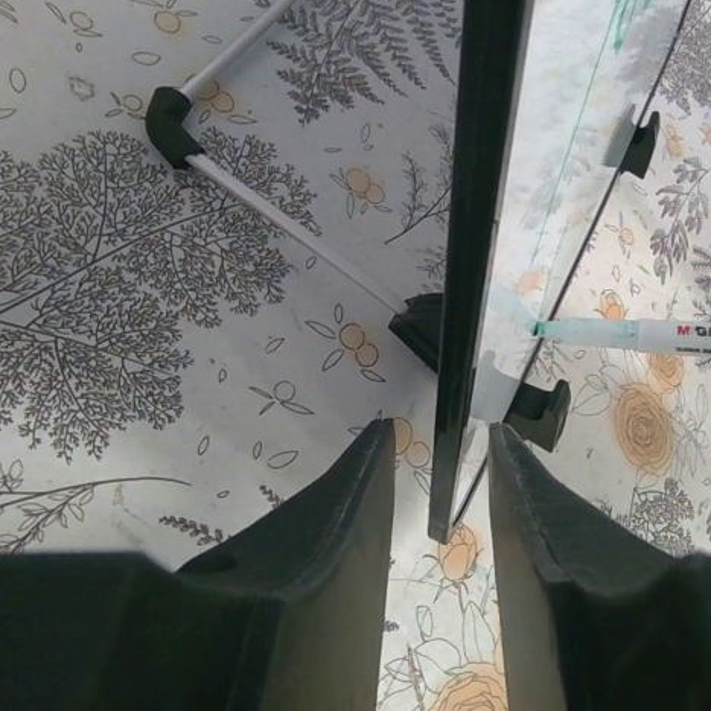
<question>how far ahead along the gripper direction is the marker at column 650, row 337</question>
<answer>Approximately 4 cm</answer>
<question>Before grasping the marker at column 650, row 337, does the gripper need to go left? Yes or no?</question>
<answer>No</answer>
